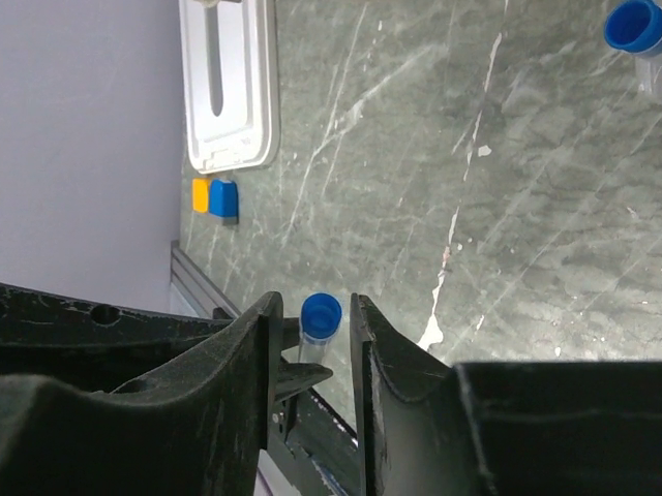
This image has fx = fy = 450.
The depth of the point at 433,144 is 28.9 centimeters.
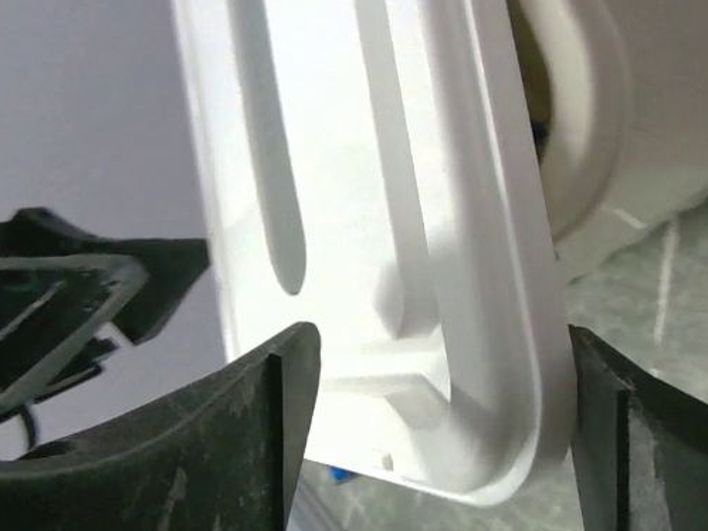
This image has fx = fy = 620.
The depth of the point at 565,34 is 11.6 centimeters.
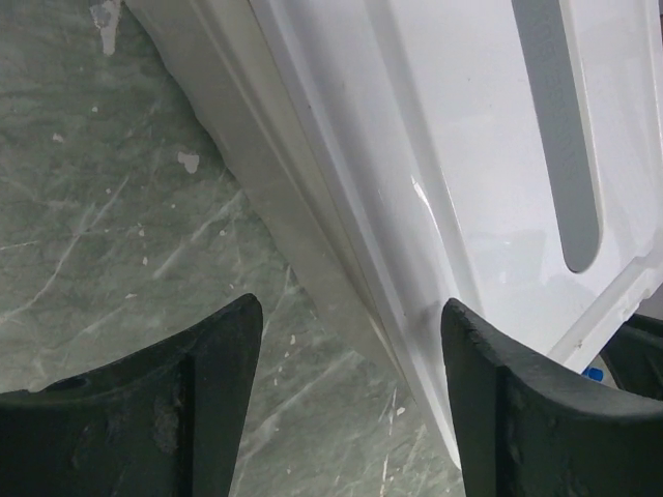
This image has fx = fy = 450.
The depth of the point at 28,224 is 23.0 centimeters.
